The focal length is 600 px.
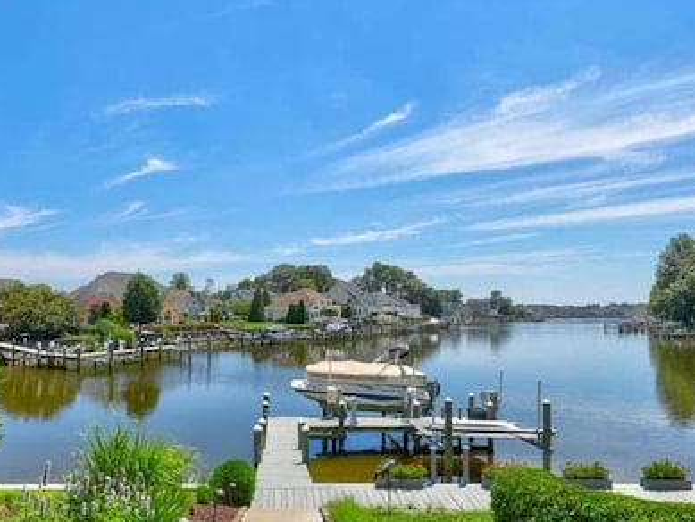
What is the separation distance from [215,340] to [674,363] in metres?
38.6

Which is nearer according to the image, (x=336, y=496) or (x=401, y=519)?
(x=401, y=519)

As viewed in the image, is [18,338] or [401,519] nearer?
[401,519]

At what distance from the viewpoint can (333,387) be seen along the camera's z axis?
22.4 meters

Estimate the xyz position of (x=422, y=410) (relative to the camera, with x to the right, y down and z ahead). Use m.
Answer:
(2.65, 5.47, 22.40)

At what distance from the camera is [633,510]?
5.76 meters

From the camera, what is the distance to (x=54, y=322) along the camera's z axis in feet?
156

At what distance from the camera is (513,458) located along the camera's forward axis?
18.2 meters

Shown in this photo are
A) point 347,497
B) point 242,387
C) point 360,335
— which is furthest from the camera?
point 360,335

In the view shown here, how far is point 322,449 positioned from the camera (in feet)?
62.1

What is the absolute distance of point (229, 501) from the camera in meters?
9.81

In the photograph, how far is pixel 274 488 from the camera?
1221 cm

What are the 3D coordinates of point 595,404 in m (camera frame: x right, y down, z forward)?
(10.98, 6.49, 28.43)

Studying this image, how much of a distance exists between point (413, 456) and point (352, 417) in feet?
7.19

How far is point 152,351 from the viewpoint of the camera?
152 feet

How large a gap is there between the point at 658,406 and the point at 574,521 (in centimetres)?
2458

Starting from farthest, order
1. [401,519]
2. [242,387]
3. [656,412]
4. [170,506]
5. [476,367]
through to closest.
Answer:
[476,367], [242,387], [656,412], [401,519], [170,506]

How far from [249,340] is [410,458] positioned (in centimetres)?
4398

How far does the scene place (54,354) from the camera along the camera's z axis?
124 feet

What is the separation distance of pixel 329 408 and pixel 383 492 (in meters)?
8.76

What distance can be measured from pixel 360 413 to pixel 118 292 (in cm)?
5870

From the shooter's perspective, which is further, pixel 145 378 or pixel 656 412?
pixel 145 378

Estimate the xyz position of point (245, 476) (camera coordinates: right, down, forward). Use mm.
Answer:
(-1757, 3673, 10065)
